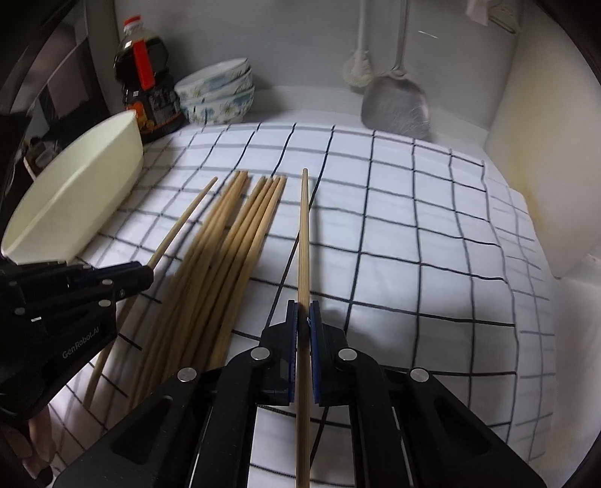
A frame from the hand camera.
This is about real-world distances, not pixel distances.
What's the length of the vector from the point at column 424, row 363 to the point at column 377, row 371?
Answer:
0.078 m.
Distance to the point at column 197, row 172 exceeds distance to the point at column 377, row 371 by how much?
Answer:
0.166 m.
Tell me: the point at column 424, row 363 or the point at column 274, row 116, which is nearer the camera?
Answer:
The point at column 424, row 363.
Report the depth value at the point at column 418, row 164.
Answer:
0.211 m.
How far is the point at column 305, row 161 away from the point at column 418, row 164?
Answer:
0.121 m.
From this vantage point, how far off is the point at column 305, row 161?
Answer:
0.225 m.
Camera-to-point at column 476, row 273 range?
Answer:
0.146 m.
